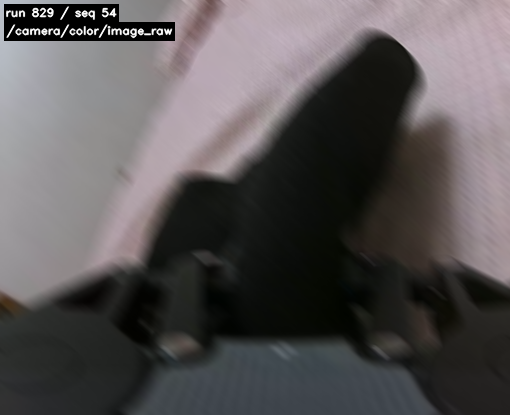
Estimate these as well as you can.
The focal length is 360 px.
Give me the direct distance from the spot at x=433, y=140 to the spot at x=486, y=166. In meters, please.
Close to 0.046m.
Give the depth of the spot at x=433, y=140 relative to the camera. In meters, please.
Depth: 0.215m.
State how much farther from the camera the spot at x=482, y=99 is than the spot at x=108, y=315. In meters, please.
About 0.123m.
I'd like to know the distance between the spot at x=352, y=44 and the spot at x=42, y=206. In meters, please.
Estimated: 1.644m.
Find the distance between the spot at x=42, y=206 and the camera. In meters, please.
Estimated at 1.515m.
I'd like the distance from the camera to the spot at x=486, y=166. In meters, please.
That's 0.177m.
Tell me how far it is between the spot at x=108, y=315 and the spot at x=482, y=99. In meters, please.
Around 0.236m.
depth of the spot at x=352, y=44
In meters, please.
It's roughly 0.341m from the lens.
